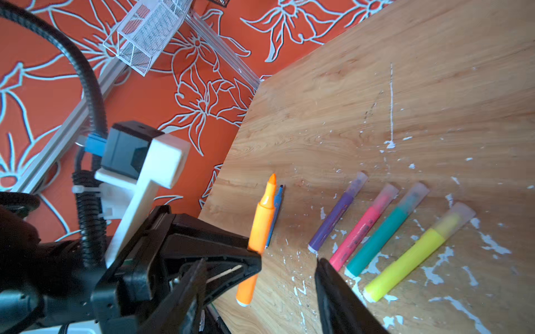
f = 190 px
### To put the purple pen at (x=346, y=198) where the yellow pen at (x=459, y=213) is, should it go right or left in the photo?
right

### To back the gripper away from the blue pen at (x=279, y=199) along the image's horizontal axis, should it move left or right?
left

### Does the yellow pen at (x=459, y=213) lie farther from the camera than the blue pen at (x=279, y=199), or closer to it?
closer

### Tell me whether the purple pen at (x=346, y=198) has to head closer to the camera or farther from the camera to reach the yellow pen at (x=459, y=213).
closer

